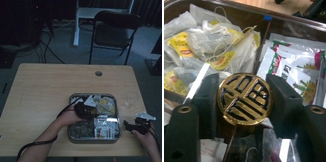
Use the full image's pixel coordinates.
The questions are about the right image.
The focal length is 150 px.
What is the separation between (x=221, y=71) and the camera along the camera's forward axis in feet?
0.463

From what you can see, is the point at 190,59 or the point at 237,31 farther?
the point at 237,31

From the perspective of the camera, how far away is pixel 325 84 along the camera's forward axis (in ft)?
0.444

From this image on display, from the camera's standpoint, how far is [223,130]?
0.123 metres

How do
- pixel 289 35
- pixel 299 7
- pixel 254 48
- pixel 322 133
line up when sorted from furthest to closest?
pixel 299 7
pixel 289 35
pixel 254 48
pixel 322 133

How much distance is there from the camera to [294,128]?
82 millimetres

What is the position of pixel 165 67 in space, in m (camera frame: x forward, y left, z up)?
(0.154, 0.088, 0.015)

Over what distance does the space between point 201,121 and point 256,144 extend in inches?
2.44

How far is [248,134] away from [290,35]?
0.433 ft

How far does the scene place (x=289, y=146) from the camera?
11.1 centimetres

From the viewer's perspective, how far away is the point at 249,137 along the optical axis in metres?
0.123

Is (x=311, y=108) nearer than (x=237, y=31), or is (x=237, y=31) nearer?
(x=311, y=108)

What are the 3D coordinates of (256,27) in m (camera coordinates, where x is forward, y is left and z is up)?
(0.189, -0.014, 0.068)

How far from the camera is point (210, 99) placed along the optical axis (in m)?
0.075

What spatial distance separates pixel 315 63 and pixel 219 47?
0.108 m

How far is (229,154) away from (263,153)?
0.026 m

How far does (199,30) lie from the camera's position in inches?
7.33
